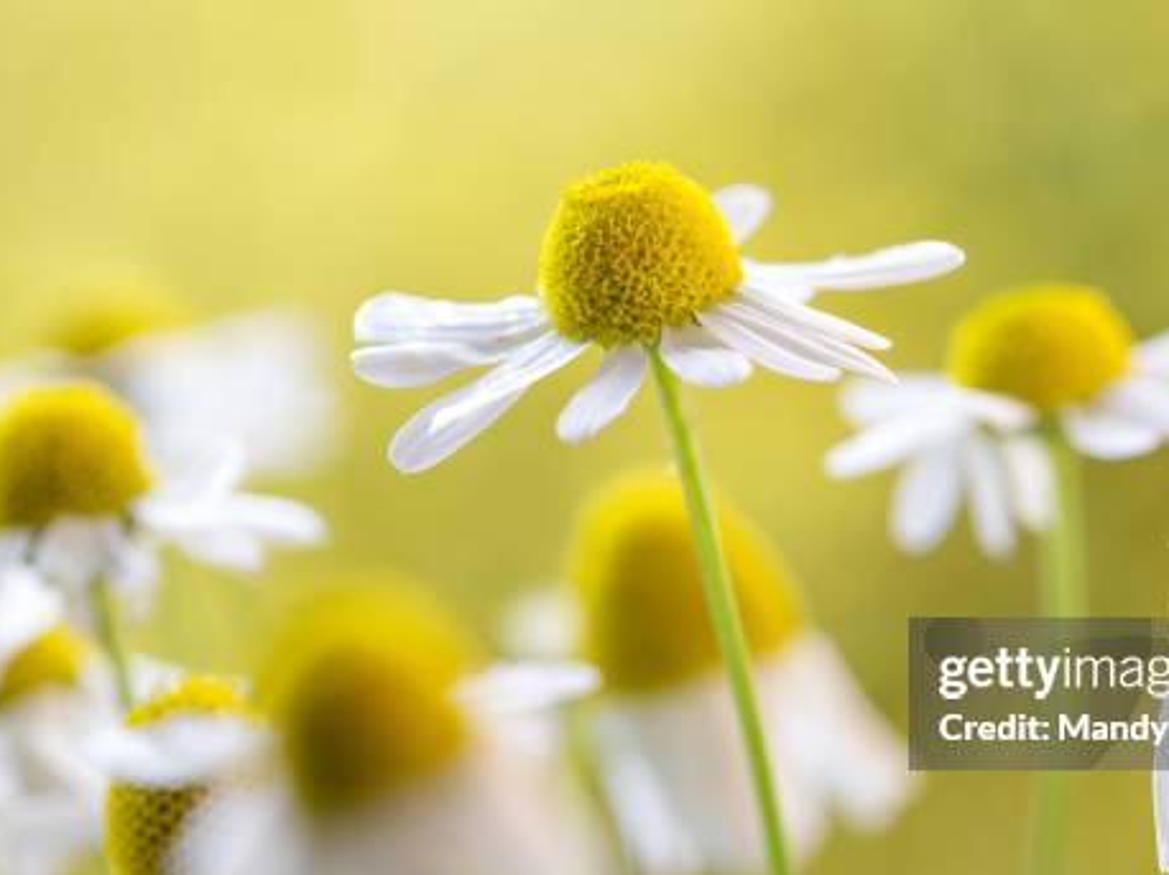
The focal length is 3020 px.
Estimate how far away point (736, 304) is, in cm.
11.0
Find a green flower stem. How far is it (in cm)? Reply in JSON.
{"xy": [1055, 781], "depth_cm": 11.5}
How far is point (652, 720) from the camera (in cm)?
13.7
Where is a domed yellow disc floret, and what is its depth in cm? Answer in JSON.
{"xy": [156, 807], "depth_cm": 10.2}
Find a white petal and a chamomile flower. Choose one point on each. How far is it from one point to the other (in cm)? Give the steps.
White petal: pixel (869, 266), depth ≈ 11.2 cm
Chamomile flower: pixel (629, 307), depth ≈ 10.9 cm
Gap across the image ≈ 0.9 cm
Depth gap = 11.2 - 10.9 = 0.3 cm
Total distance = √(gap across the image² + depth gap²) = √(0.9² + 0.3²) = 0.9 cm
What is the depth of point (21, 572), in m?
0.120
